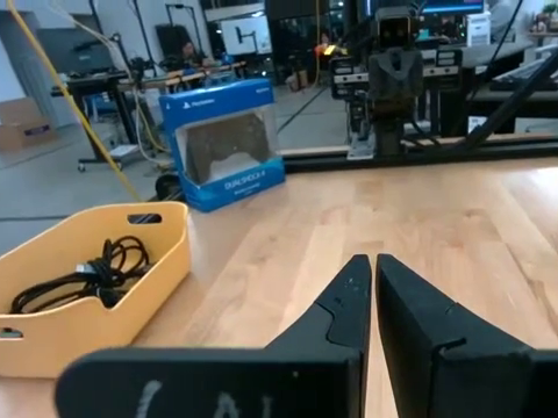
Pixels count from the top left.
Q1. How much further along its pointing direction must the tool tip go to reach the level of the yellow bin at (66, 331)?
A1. ~13.5 cm

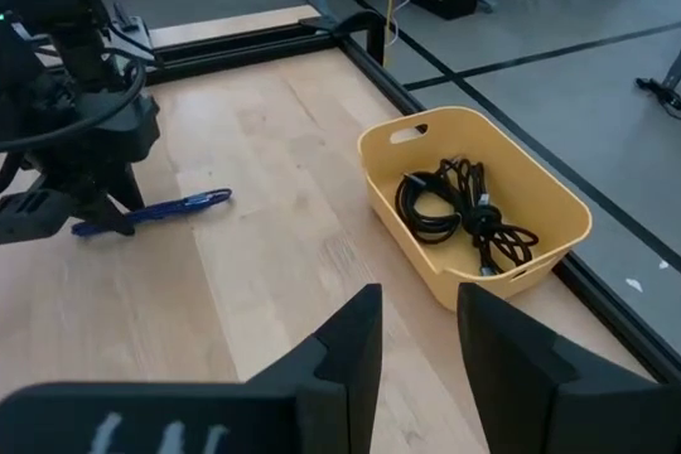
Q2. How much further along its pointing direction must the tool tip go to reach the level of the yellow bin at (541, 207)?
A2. ~26.5 cm

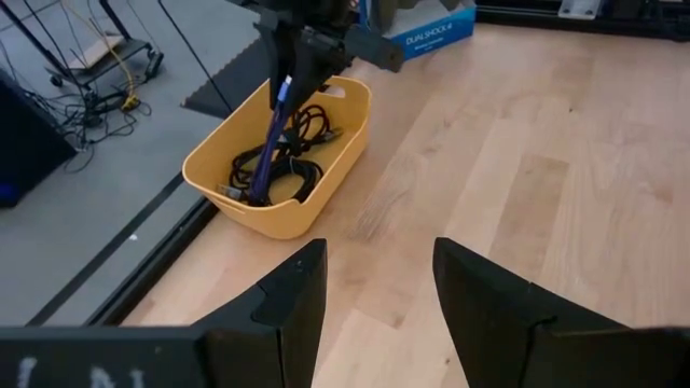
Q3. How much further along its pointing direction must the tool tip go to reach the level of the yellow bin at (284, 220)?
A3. ~21.6 cm

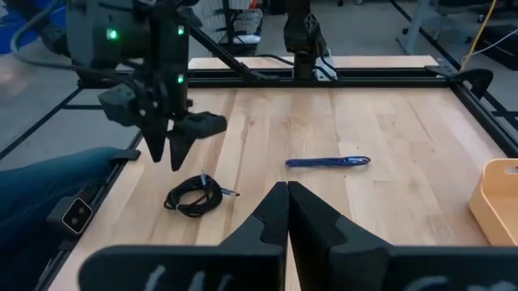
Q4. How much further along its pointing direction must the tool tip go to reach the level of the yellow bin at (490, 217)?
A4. ~19.6 cm

